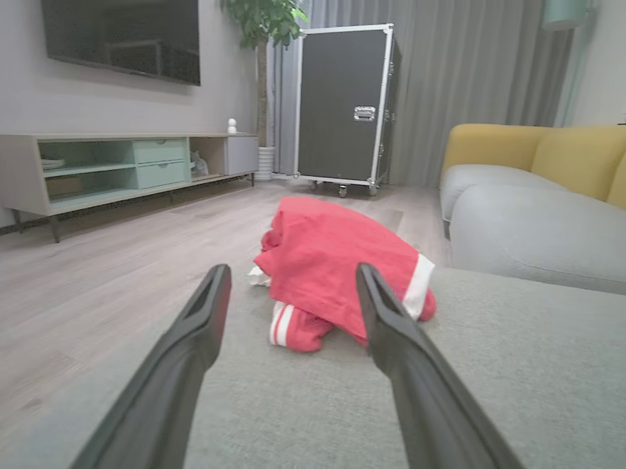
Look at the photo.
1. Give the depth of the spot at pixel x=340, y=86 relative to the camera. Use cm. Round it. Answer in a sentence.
The camera is 257 cm from the spot at pixel x=340, y=86.
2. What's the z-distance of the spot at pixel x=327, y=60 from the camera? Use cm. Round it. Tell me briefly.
Depth: 255 cm.
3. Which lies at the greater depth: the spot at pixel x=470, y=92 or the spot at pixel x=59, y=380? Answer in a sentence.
The farther one is the spot at pixel x=470, y=92.
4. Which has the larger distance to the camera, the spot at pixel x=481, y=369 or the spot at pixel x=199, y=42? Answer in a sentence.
That's the spot at pixel x=199, y=42.
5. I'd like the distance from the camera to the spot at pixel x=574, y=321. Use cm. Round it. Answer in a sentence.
It's 34 cm away.
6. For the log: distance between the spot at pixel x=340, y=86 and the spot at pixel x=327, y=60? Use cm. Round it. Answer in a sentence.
They're about 22 cm apart.
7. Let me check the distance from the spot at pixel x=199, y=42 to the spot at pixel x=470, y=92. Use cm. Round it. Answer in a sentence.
It comes to 259 cm.
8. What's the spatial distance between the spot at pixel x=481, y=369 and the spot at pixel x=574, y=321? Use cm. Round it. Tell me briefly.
Somewhere around 16 cm.
